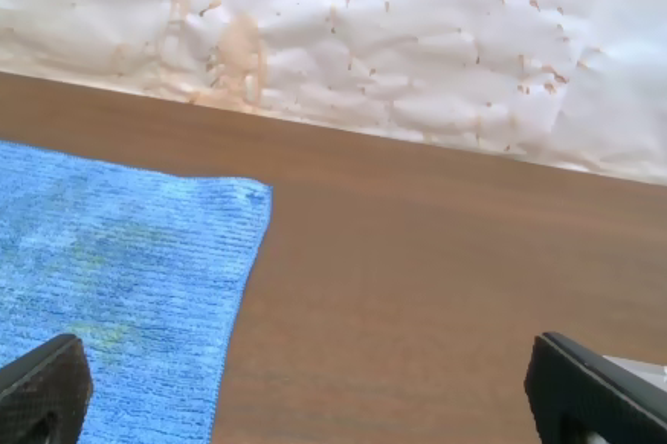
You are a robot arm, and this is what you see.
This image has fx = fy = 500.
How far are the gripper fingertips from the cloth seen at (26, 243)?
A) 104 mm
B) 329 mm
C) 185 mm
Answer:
B)
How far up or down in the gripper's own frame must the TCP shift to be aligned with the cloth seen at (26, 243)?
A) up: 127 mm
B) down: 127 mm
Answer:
B)
